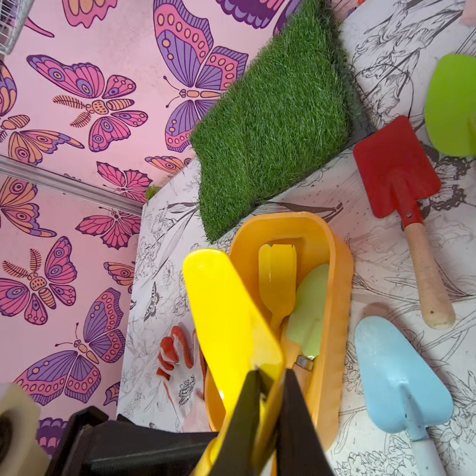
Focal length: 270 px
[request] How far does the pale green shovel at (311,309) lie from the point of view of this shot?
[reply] 12.5 inches
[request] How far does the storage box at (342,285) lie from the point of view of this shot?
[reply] 10.5 inches
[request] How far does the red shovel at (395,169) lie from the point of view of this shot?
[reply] 11.1 inches
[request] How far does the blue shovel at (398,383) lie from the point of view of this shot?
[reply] 9.6 inches
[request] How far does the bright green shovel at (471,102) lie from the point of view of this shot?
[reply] 9.8 inches
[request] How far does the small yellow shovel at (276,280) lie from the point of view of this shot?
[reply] 13.9 inches
